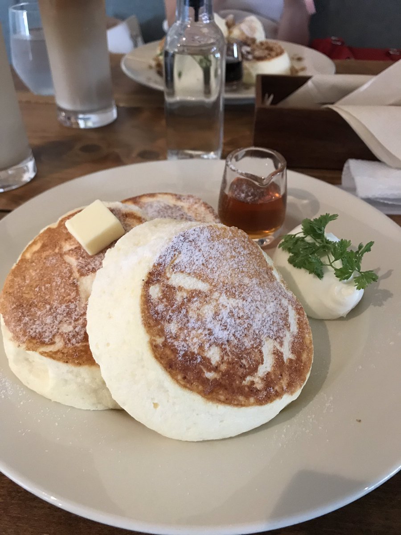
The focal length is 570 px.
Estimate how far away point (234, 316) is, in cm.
29.1
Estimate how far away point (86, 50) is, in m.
0.458
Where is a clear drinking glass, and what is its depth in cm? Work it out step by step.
Pixel: (254, 192)
Edge pixels: (253, 146), (260, 245)
Apparent size = sqrt((260 - 253)^2 + (245 - 146)^2) = 99 px
Physical size: about 6.6 cm
Distance = focal length * physical size / apparent size = 570 * 6.6 / 99 = 38.0 cm
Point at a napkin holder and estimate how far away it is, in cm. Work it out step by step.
Pixel: (303, 129)
Edge pixels: (256, 98), (376, 158)
Apparent size = sqrt((376 - 256)^2 + (158 - 98)^2) = 134 px
Physical size: about 10.4 cm
Distance = focal length * physical size / apparent size = 570 * 10.4 / 134 = 44.2 cm
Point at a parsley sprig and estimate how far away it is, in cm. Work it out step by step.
Pixel: (326, 252)
Edge pixels: (287, 235), (377, 276)
Apparent size = sqrt((377 - 287)^2 + (276 - 235)^2) = 99 px
Physical size: about 5.9 cm
Distance = focal length * physical size / apparent size = 570 * 5.9 / 99 = 34.0 cm
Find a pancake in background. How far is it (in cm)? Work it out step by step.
Pixel: (196, 330)
Edge pixels: (112, 248), (280, 410)
Apparent size = sqrt((280 - 112)^2 + (410 - 248)^2) = 233 px
Physical size: about 11.7 cm
Distance = focal length * physical size / apparent size = 570 * 11.7 / 233 = 28.6 cm
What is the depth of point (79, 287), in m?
0.307
